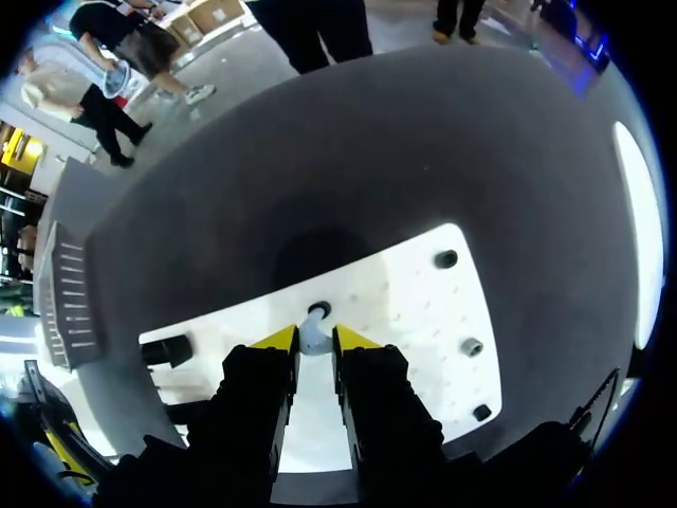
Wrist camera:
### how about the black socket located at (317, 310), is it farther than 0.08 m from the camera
Yes

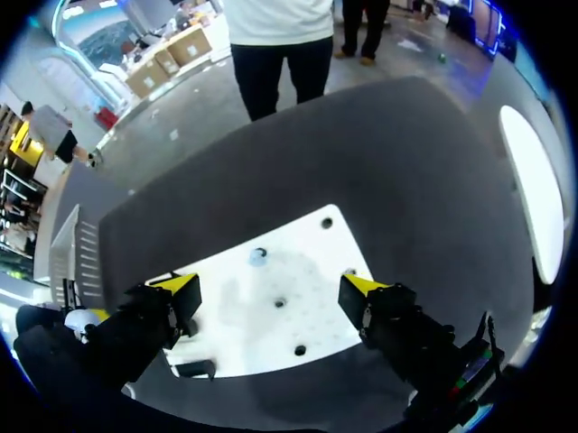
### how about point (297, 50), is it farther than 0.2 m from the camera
Yes

